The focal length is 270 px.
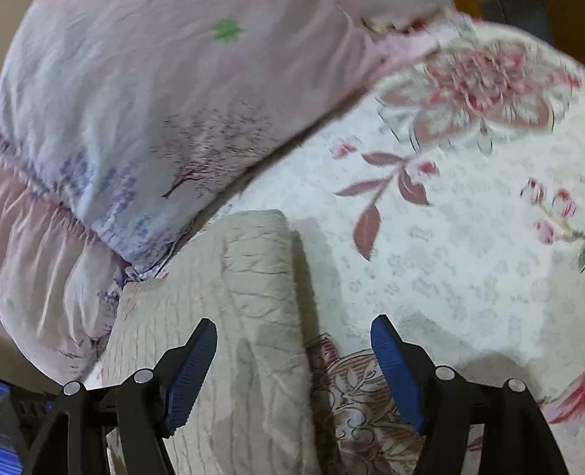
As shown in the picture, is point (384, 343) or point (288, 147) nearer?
point (384, 343)

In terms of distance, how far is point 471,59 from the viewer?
0.17 meters

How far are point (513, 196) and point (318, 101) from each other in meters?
0.18

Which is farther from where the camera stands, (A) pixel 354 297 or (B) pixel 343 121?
(B) pixel 343 121

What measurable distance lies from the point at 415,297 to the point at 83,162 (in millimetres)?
320

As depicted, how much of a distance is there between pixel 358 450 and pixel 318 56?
0.29 meters

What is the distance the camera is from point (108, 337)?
351 millimetres

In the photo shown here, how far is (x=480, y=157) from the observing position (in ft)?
0.45

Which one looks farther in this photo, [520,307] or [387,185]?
[387,185]

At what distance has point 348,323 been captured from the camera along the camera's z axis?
14.5 centimetres

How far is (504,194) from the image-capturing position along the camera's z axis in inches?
4.65

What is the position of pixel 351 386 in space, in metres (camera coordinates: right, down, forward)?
(0.032, 0.079, 0.125)

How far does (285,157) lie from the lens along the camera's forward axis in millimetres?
259

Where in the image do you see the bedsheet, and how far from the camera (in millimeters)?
(470, 252), 120 millimeters

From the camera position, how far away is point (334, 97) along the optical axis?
230 mm

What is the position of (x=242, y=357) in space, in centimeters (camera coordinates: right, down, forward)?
(-2.6, 6.3, 13.0)

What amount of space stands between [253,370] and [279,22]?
0.25 metres

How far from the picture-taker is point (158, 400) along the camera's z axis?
0.06 meters

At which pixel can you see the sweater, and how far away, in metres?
(243, 317), 0.144 metres
